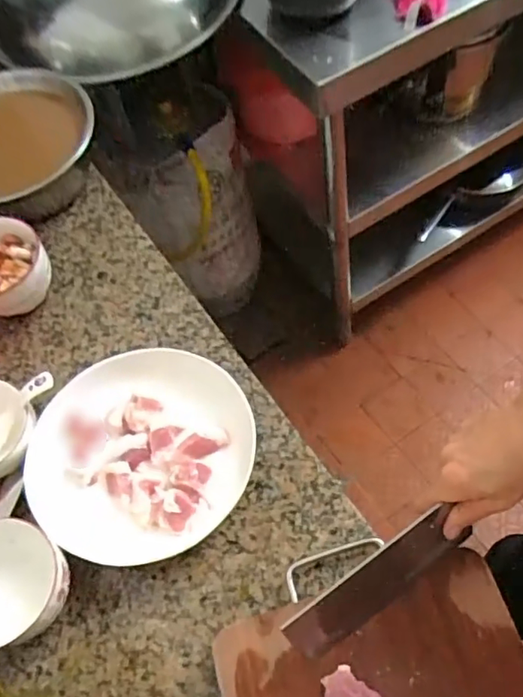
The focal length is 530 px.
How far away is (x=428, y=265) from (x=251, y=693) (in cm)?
126.5

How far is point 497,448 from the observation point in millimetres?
362

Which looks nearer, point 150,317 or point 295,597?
point 295,597

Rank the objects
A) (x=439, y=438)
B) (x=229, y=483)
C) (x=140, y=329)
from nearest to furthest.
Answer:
(x=229, y=483) < (x=140, y=329) < (x=439, y=438)

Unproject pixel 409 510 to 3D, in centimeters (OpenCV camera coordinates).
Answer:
(37.3, 41.1, 122.1)

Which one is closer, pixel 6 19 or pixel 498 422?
pixel 498 422

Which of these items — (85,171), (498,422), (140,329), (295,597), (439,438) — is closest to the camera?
(498,422)

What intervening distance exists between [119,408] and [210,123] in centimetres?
87.1

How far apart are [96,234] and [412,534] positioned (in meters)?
0.58

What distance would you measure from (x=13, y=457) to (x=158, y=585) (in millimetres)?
198

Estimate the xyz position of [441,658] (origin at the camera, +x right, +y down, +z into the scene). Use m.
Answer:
(0.154, 0.266, 0.392)

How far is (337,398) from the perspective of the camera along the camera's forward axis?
4.635ft

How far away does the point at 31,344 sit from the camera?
2.248 feet

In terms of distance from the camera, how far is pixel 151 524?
515 mm

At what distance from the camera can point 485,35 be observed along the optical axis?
3.443 ft

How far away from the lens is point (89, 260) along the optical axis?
2.455 ft

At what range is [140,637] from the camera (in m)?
0.47

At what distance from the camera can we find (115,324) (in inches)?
26.87

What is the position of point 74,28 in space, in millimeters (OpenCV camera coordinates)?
(-272, -467, 991)

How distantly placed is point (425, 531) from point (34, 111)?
77.8cm

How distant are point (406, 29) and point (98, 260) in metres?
0.58

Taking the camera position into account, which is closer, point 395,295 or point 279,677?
point 279,677

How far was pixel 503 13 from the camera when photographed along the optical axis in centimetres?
100.9
